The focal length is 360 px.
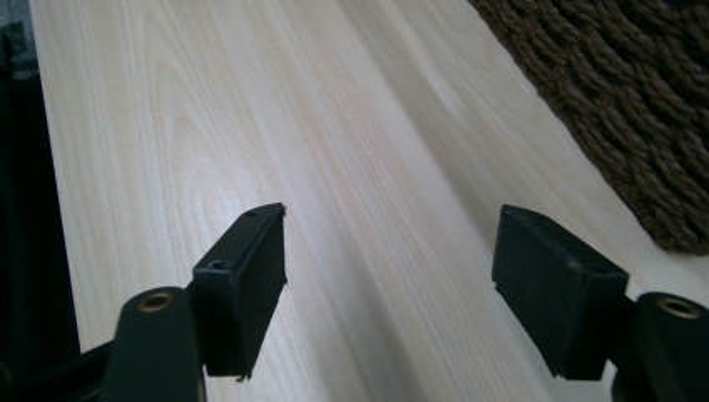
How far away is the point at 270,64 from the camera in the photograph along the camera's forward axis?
0.676 feet

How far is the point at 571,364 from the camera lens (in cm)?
7.1

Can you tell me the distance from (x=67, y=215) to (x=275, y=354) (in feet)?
0.409

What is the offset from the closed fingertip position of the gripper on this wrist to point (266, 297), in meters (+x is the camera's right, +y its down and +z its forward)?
(-0.029, 0.016, -0.028)

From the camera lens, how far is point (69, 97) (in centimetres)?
20.5

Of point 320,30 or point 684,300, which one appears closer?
point 684,300

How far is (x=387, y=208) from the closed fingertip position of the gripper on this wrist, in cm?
5.6

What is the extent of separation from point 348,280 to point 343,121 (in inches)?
3.21

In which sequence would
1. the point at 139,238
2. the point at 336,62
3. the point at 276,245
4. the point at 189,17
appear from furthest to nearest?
the point at 189,17
the point at 336,62
the point at 139,238
the point at 276,245

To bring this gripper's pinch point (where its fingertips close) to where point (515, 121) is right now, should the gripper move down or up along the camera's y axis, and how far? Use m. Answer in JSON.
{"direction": "up", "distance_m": 0.046}

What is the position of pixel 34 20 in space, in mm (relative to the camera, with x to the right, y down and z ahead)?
(-203, -114, 230)

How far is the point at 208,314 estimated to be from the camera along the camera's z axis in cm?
6.8

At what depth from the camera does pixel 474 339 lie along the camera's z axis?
0.145 m

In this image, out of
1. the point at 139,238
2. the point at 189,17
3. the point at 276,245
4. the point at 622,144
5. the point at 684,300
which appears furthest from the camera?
the point at 189,17

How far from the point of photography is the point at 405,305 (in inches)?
5.97

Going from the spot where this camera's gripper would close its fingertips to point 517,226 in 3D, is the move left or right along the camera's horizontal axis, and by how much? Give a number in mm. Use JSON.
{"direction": "right", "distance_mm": 31}

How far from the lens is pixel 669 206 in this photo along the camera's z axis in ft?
0.465

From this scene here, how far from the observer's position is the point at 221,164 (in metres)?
0.182

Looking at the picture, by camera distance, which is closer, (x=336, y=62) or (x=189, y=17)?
(x=336, y=62)

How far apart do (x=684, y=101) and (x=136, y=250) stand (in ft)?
0.737

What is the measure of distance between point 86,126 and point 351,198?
0.500 ft

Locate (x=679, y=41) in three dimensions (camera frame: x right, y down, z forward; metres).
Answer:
(0.104, -0.051, 0.116)

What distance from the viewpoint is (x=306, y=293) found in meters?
0.156

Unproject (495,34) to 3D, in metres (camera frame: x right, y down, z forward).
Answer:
(0.078, -0.092, 0.200)

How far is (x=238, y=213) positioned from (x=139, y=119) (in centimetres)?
8.3

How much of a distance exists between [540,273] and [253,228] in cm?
6.5
